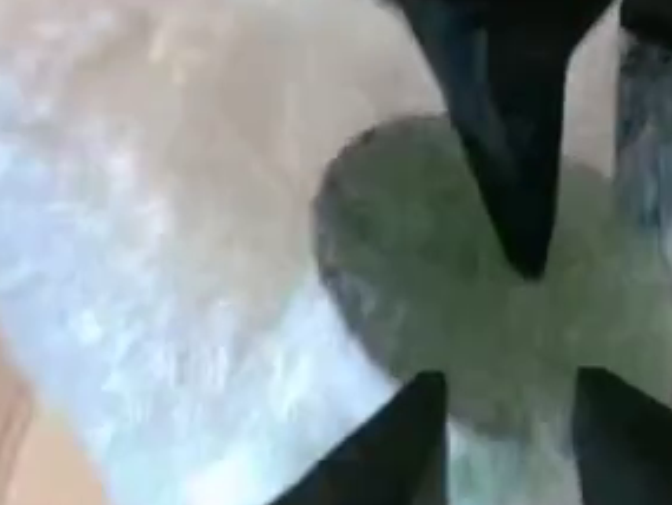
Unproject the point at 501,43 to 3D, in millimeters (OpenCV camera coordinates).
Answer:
(30, -37, 137)

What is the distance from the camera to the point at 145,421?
254 mm

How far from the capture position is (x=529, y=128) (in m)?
0.15

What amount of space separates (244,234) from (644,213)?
0.14 metres

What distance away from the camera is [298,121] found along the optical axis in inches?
10.72

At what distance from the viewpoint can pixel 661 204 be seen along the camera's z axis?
6.99 inches

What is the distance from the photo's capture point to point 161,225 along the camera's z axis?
0.27 meters

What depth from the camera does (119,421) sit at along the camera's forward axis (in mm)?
254

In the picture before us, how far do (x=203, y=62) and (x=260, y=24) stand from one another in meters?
0.02

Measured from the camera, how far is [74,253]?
26.5 cm

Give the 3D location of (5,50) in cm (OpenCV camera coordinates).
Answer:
(-10.8, -6.7, 27.7)

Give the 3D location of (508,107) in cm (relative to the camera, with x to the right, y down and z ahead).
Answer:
(3.3, -2.8, 14.6)

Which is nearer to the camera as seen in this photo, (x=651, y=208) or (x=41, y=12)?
(x=651, y=208)

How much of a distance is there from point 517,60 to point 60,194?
0.584ft

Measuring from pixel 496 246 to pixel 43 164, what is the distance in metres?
0.16

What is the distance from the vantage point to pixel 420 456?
0.08 metres

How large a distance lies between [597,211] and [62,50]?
19.1 centimetres

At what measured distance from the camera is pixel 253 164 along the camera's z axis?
27.0cm

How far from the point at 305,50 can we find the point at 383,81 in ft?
0.10
